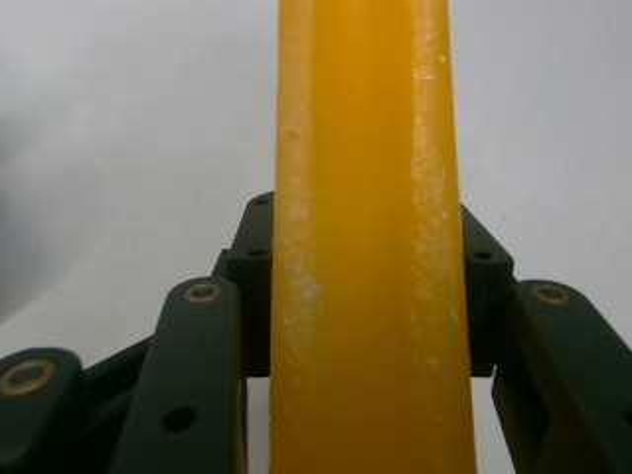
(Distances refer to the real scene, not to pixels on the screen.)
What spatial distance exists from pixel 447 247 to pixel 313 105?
35 millimetres

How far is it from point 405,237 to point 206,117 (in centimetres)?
14.5

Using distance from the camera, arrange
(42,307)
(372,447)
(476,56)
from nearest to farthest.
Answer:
(372,447) → (42,307) → (476,56)

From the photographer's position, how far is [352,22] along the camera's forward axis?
8.0 centimetres

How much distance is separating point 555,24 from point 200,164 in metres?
0.203

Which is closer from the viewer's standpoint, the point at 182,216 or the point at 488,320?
the point at 488,320

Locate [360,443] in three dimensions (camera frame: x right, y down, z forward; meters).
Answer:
(0.007, 0.033, 0.068)

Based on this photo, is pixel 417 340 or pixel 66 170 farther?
pixel 66 170

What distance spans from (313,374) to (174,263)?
11.9cm

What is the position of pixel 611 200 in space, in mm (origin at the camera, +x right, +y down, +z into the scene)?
(148, -18, 211)

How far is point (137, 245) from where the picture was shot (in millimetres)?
174

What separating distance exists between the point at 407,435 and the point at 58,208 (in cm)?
16.5

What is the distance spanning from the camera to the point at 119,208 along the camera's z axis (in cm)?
17.7

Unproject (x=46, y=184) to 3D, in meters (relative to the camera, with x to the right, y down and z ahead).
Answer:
(-0.110, -0.021, 0.175)

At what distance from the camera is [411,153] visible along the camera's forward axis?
0.076 metres

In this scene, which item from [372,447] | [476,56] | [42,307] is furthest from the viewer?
[476,56]

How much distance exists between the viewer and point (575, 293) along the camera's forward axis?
0.247ft

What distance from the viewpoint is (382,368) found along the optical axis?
0.069m

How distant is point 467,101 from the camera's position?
0.696ft

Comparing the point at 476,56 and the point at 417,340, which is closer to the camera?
the point at 417,340

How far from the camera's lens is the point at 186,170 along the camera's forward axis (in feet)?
0.605

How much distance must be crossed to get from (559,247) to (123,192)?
199 mm

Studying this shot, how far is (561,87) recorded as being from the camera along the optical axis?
0.221 m
